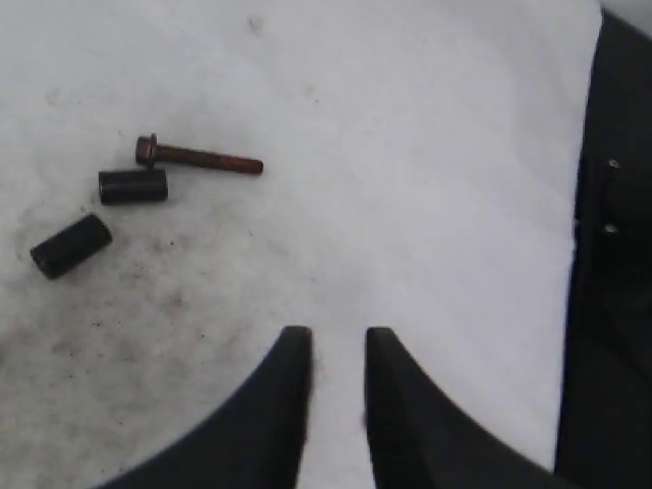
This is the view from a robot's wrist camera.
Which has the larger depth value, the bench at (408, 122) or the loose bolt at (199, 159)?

bench

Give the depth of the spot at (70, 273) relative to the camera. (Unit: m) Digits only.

0.249

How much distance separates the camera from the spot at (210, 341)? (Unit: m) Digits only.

0.259

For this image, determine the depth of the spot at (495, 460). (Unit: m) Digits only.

0.067

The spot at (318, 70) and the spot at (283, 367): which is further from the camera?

spot at (318, 70)

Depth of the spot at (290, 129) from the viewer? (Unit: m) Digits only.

0.332

